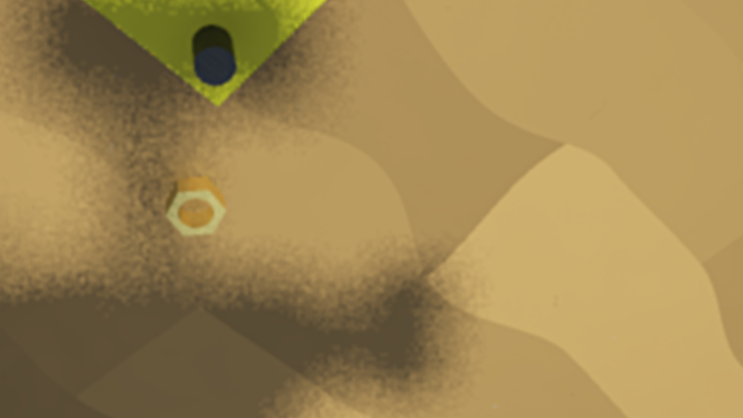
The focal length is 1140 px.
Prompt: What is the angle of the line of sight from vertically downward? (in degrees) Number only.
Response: 35

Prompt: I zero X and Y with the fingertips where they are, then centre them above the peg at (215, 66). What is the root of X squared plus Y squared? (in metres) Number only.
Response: 0.025

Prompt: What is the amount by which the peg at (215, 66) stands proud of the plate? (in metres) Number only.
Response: 0.011

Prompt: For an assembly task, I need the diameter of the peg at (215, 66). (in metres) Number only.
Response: 0.009

